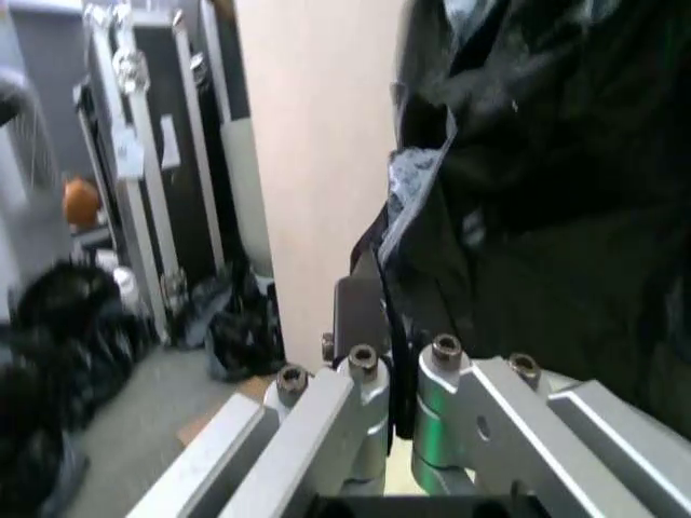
What's the z-distance of the spot at x=282, y=243 from the camera? No need to be exact.
Answer: Along the camera's viewing axis, the spot at x=282, y=243 is 754 mm out.
What's the z-distance of the spot at x=253, y=215 from the camera? No need to be exact.
Answer: Along the camera's viewing axis, the spot at x=253, y=215 is 1123 mm out.
What's the z-distance of the spot at x=71, y=396 from the camera? No need to be exact.
Answer: Along the camera's viewing axis, the spot at x=71, y=396 is 853 mm out.
What's the z-distance of the spot at x=200, y=118 from the camera? No need to be exact.
Answer: Along the camera's viewing axis, the spot at x=200, y=118 is 1099 mm out.
What's the z-distance of the spot at x=110, y=386 from the camera? No need to be exact.
Answer: Along the camera's viewing axis, the spot at x=110, y=386 is 922 mm out.
What's the z-distance of the spot at x=280, y=222 from the camera? No need to be exact.
Answer: Along the camera's viewing axis, the spot at x=280, y=222 is 744 mm out.
What's the z-distance of the spot at x=245, y=357 from the camera? No need to be exact.
Answer: The spot at x=245, y=357 lies at roughly 914 mm from the camera.
Kindly provide the distance between the spot at x=253, y=215 and the spot at x=110, y=386. No need to be exact.
Answer: Taking depth into account, the spot at x=253, y=215 and the spot at x=110, y=386 are 528 mm apart.
